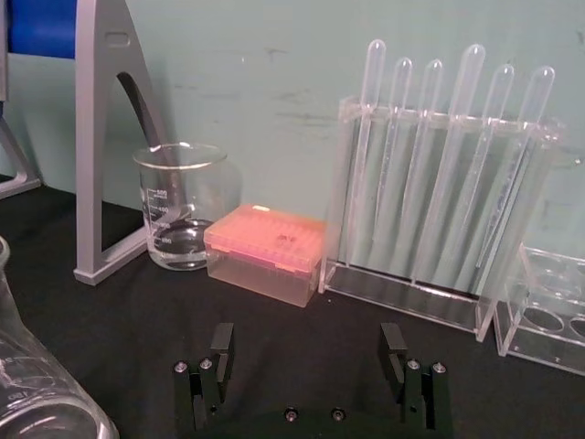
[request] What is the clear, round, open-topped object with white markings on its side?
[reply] It is a glass beaker.
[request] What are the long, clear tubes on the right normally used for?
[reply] Transferring small amounts of liquid or holding samples
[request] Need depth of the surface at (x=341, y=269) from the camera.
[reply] 15.8 in
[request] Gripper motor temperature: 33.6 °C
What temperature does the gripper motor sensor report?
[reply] 33.6 °C
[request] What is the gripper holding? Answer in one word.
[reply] Nothing
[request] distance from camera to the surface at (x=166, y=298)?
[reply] 13.6 in
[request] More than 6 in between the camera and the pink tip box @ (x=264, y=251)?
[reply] Yes
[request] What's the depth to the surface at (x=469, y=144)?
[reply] 12.6 in
